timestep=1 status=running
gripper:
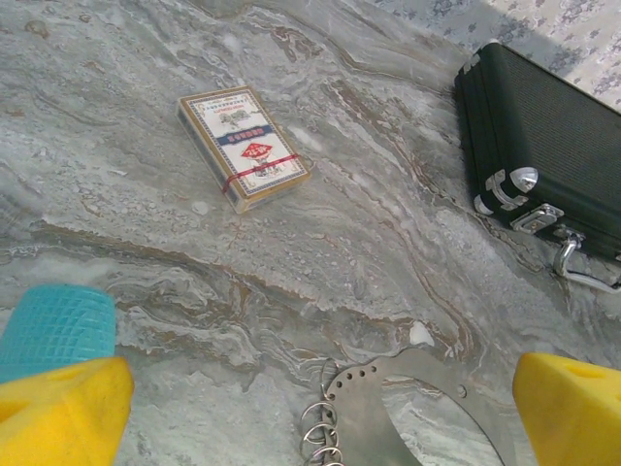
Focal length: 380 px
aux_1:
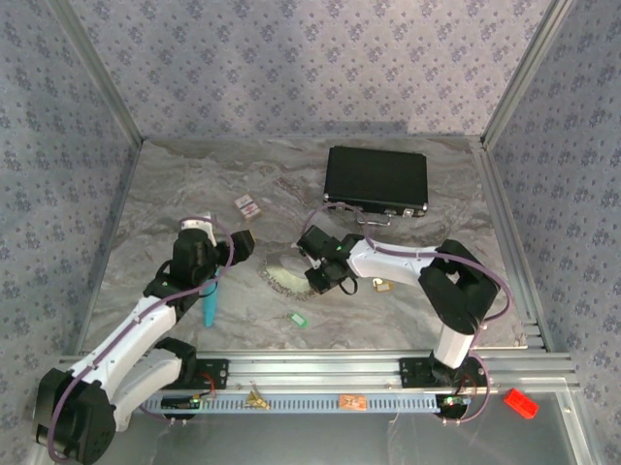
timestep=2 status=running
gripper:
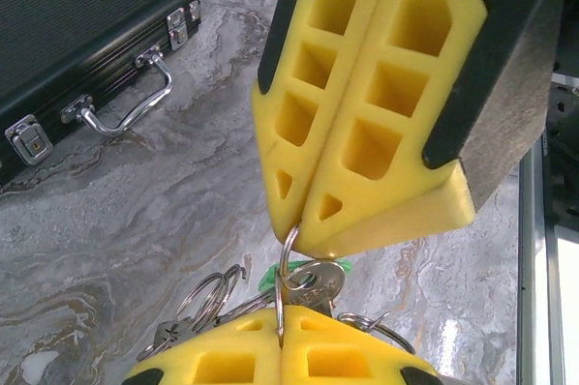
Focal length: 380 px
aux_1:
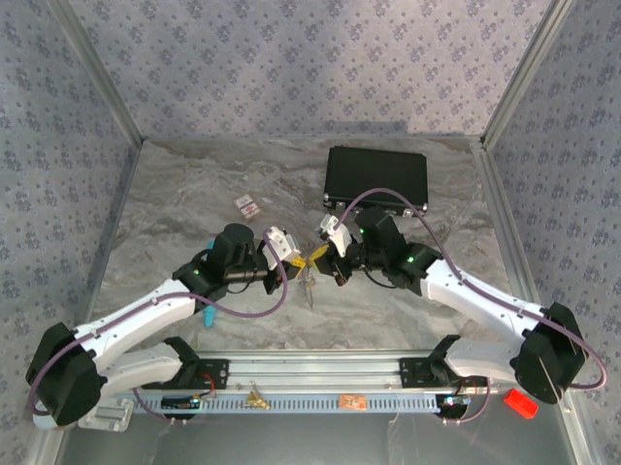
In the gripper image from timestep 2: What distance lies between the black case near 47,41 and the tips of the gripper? ~35.5 cm
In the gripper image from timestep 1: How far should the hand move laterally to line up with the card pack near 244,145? Left: 5.3 cm
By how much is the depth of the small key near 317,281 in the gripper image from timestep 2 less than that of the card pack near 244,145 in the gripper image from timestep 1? 14.5 cm
